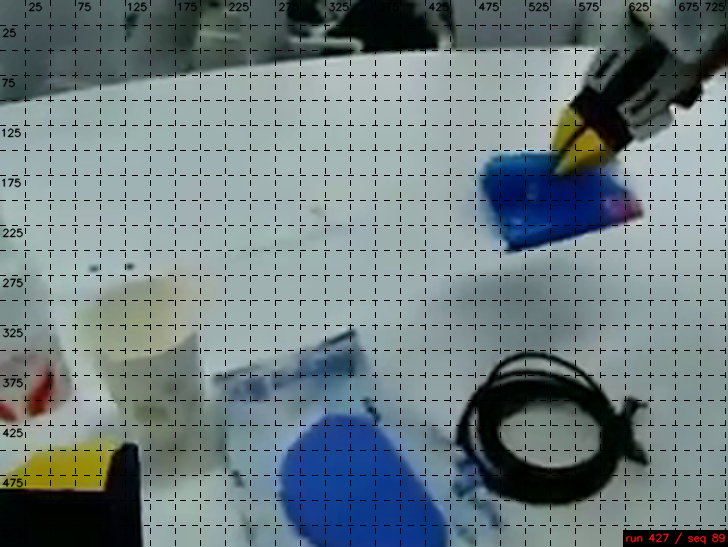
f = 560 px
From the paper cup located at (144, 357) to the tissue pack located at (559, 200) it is 31cm.
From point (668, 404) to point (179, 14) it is 191cm.
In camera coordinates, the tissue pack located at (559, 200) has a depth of 41cm.
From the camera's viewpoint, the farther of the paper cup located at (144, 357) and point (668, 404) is point (668, 404).
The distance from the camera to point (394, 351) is 44cm.
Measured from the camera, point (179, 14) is 175cm away.
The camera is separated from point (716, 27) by 28cm.
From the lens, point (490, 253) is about 56cm away.
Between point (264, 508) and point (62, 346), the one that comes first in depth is point (264, 508).
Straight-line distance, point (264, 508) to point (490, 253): 35cm.
